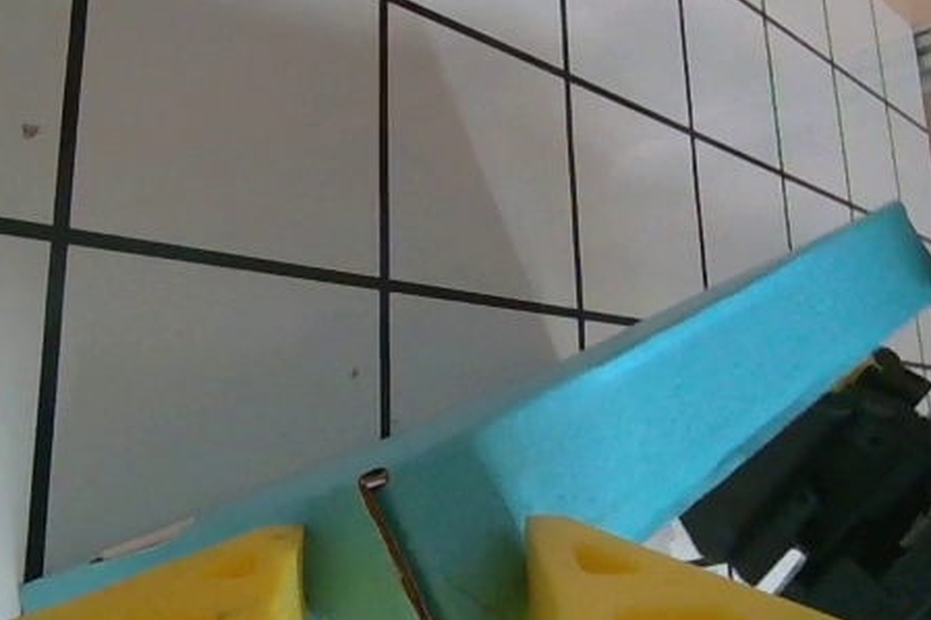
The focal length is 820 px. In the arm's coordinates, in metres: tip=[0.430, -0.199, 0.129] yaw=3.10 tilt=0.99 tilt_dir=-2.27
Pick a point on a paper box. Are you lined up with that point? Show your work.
Paper box: at (714, 384)
Going straight down, the gripper lands at: (410, 562)
Gap right in the picture ≈ 0.060 m
Gap up in the picture ≈ 0.025 m
Picture right, in the arm's axes = (cos(yaw), sin(yaw)) = (cos(3.10), sin(3.10)) = (-0.999, 0.042)
Picture up, in the arm's axes = (-sin(yaw), cos(yaw)) = (-0.042, -0.999)
Move = gap right × picture right + gap up × picture up = 0.060 × (-0.999, 0.042) + 0.025 × (-0.042, -0.999) = (-0.061, -0.022) m
Goal = tip + move = (0.430, -0.199) + (-0.061, -0.022) = (0.369, -0.221) m
Length of the move = √((-0.061)² + (-0.022)²) = 0.065 m
Lined up (within 0.02 m)? 0.065 ≥ 0.02, so no
